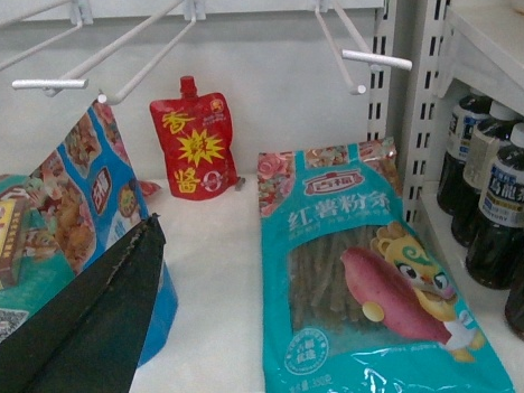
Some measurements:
To line the gripper up with the teal snack bag located at column 367, row 315, it should move 0.050 m to the right and 0.272 m down.
The remaining forward travel before the fingers are even with the teal snack bag located at column 367, row 315 is 0.187 m.
